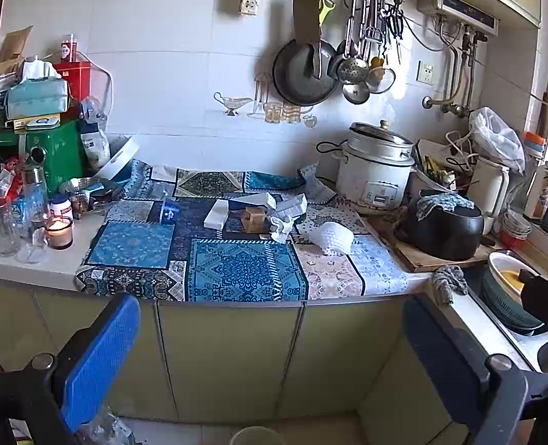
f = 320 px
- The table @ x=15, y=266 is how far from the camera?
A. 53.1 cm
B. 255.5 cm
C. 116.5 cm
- A
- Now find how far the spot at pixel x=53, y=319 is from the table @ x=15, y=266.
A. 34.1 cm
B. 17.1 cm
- B
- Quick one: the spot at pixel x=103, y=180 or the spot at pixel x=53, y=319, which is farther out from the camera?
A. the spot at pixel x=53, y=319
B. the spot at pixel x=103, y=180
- B
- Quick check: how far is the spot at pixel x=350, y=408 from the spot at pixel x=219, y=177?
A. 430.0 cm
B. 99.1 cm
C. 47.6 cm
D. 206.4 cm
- B
